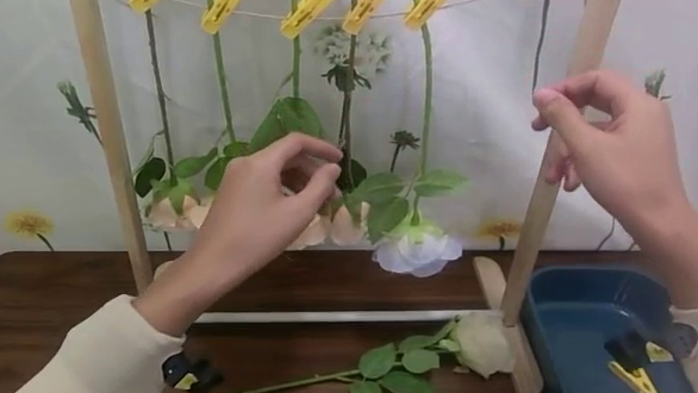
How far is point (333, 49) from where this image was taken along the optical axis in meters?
0.511

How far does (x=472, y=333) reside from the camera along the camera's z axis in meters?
0.624

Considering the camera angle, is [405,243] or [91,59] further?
[405,243]

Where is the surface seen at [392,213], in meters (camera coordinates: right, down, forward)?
(0.041, 0.018, 0.557)

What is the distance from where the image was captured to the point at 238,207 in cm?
37.6

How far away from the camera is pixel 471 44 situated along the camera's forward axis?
1.830 ft

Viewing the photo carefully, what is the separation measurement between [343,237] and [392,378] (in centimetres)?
18.5

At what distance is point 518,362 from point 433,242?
0.649ft

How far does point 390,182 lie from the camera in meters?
0.537

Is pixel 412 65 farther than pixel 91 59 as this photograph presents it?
Yes

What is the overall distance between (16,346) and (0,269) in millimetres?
154

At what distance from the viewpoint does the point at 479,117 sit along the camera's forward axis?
604 mm

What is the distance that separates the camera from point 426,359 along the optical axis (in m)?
0.627

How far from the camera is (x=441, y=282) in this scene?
29.66 inches

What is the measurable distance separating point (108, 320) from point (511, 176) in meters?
0.478

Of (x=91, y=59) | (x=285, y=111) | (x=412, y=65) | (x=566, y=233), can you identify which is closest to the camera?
(x=91, y=59)

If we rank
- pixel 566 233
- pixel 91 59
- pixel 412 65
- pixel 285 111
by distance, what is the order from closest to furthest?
pixel 91 59 → pixel 285 111 → pixel 412 65 → pixel 566 233

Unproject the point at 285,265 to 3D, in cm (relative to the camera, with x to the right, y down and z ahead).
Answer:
(-8.1, 9.8, 72.1)

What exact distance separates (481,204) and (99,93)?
46.0 centimetres

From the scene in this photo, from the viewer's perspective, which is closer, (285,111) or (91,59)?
(91,59)

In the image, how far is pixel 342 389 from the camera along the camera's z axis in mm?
618

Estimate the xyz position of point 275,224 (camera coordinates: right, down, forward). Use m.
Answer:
(-0.049, 0.021, 0.382)

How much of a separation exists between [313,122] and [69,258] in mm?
481
